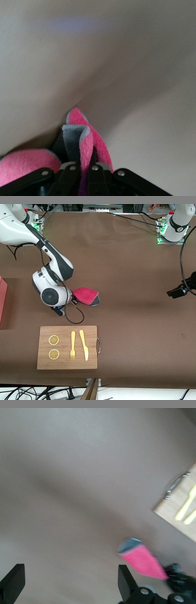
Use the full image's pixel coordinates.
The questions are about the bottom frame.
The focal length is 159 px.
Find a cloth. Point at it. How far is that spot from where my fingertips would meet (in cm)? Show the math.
Where the fingertips would meet: pixel (72, 567), depth ~ 16.4 cm
Cloth: pixel (140, 560), depth ~ 62.9 cm
Forward = object depth - fingertip depth = 62.9 - 16.4 = 46.5 cm
Right of the fingertips ~ 24.4 cm
Down from the fingertips ~ 14.7 cm
Total distance = sqrt(forward**2 + right**2 + down**2) = sqrt(46.5**2 + 24.4**2 + 14.7**2) = 54.5 cm
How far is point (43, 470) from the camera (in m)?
0.485
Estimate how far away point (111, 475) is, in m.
0.519
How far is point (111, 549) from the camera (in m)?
0.645
